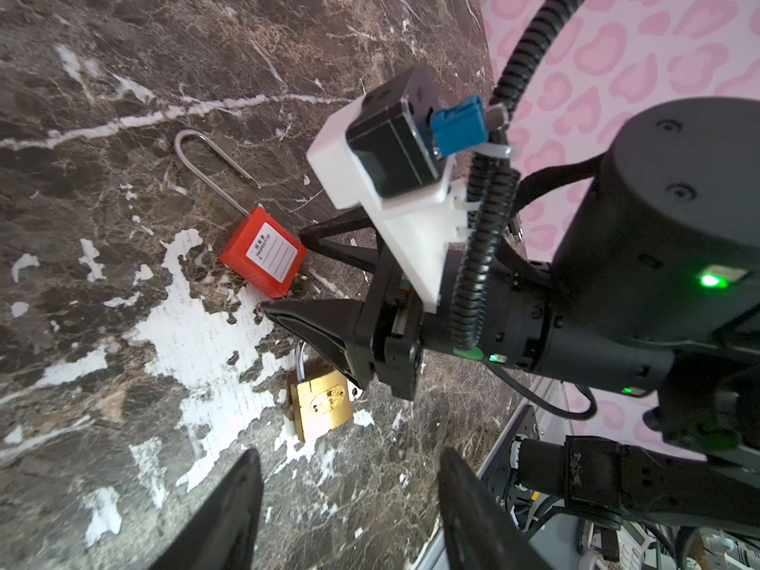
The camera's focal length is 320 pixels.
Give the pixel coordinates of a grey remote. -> I can't spot any grey remote.
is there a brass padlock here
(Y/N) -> Y
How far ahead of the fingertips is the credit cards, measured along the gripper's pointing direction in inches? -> I can't find the credit cards in this picture.
